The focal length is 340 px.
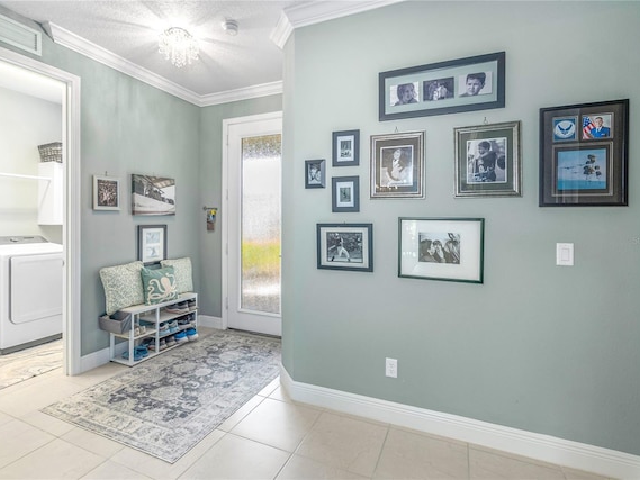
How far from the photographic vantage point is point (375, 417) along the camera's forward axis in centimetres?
218

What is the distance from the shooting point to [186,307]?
348cm

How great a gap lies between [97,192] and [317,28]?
221 centimetres

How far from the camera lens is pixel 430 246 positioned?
6.66 feet

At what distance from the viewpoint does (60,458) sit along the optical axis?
5.83 feet

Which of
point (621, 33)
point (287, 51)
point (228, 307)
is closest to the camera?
point (621, 33)

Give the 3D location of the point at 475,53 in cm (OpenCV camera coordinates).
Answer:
(87, -104, 193)

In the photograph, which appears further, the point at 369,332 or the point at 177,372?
the point at 177,372

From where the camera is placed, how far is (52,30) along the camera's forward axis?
248 centimetres

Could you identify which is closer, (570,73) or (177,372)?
(570,73)

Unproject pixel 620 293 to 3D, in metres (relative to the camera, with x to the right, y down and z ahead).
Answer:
(1.48, 0.27, 1.72)

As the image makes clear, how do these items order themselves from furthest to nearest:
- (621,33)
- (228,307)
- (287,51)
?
(228,307) → (287,51) → (621,33)

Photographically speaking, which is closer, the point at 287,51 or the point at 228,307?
the point at 287,51

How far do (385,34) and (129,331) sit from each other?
2980 mm

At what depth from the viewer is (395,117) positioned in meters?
2.08

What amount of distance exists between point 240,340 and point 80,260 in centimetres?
164

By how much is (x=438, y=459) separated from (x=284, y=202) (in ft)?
6.01

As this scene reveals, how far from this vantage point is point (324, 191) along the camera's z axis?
7.52 ft

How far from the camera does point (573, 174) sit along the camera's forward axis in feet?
5.77

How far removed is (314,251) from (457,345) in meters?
1.05

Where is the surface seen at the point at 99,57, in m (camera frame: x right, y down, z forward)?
(-1.86, -1.54, 2.84)

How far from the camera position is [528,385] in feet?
6.16

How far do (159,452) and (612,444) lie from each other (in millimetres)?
2345
